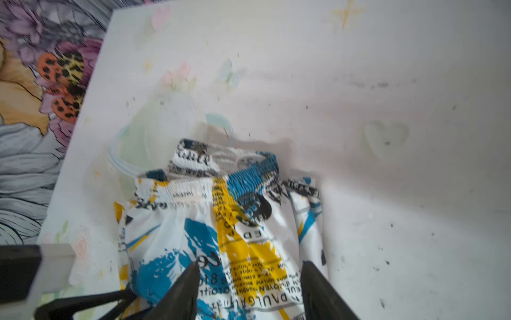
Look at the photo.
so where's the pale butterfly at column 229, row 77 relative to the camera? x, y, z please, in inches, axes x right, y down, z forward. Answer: (-1.1, -4.7, 9.7)
